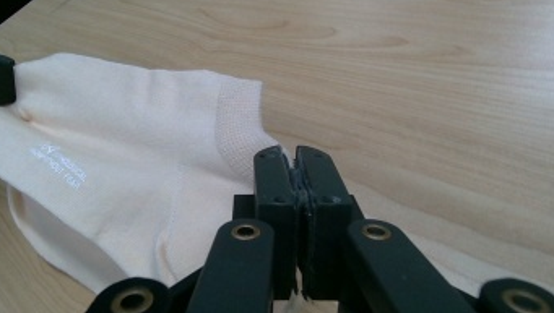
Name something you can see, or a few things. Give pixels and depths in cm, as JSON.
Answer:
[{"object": "ribbed cuff", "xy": [238, 125], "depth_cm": 11.7}]

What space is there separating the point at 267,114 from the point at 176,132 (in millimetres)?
106

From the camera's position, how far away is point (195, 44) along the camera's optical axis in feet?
0.956

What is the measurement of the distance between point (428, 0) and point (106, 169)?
0.786 feet

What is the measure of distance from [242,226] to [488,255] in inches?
4.94

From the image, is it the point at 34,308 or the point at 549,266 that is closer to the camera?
the point at 549,266

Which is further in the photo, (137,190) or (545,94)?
(545,94)

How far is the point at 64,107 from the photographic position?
165 millimetres

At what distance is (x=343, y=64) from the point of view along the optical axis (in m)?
0.236

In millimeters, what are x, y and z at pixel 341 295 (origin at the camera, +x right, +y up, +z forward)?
(14, -31, 79)

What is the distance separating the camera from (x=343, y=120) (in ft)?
0.684

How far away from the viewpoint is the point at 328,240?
0.253ft

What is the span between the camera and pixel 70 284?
186 mm

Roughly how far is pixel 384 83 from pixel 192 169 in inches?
5.68

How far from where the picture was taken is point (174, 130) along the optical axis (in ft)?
0.412

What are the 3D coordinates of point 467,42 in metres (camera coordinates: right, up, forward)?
(0.117, 0.070, 0.222)

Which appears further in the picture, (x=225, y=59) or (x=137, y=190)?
(x=225, y=59)

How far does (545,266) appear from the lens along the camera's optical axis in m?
0.143
